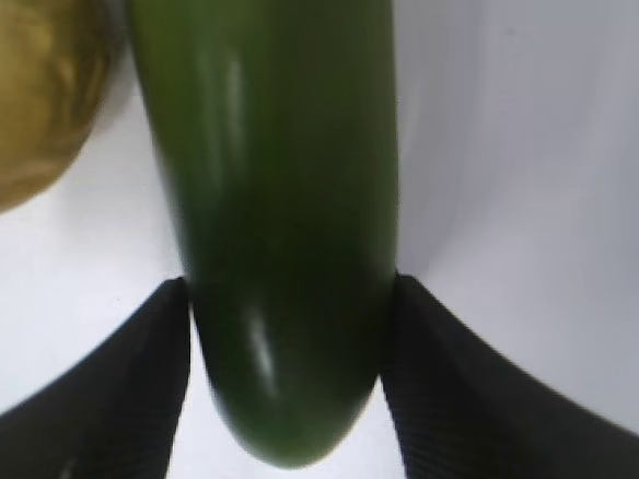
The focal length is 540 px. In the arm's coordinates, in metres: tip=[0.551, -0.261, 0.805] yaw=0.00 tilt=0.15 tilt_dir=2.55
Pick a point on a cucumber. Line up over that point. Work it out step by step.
Cucumber: at (277, 176)
Where the gripper would land: (286, 311)
Error right in the image ≈ 0.001 m
Error up in the image ≈ 0.038 m
Image right, in the arm's axes = (cos(yaw), sin(yaw)) = (cos(0.00), sin(0.00)) = (1.000, 0.000)
Image up, in the arm's axes = (-sin(yaw), cos(yaw)) = (0.000, 1.000)
Move = error right * image right + error up * image up = 0.001 * (1.000, 0.000) + 0.038 * (0.000, 1.000) = (0.001, 0.038) m
New position = tip + move = (0.551, -0.261) + (0.001, 0.038) = (0.552, -0.223) m
Distance to move = sqrt(0.001^2 + 0.038^2) = 0.038 m
Lined up to begin with (within 0.02 m)? 0.038 >= 0.02, so no
